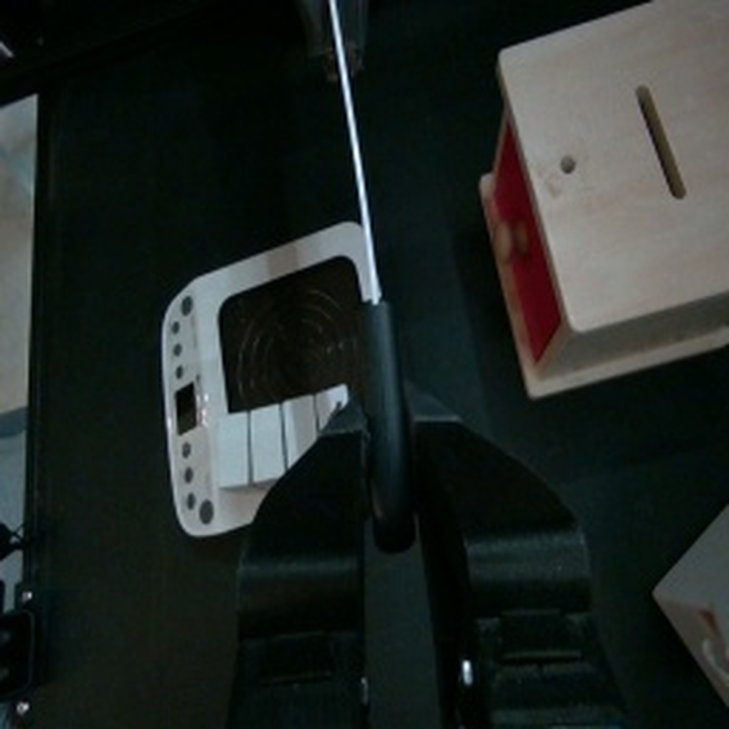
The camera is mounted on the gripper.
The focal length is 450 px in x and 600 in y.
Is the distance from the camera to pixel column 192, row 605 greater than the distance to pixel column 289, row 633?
yes

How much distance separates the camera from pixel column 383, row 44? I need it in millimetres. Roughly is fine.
446 millimeters

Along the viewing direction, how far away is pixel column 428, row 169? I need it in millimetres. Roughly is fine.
403 millimeters

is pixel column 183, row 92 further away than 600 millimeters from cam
no

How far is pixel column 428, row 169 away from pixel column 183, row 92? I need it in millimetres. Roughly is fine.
263 millimeters

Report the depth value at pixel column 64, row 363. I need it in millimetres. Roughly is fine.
401 millimeters

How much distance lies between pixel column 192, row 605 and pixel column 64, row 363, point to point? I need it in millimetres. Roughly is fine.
207 millimeters

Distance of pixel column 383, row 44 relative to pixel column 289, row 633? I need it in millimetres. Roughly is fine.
464 millimeters

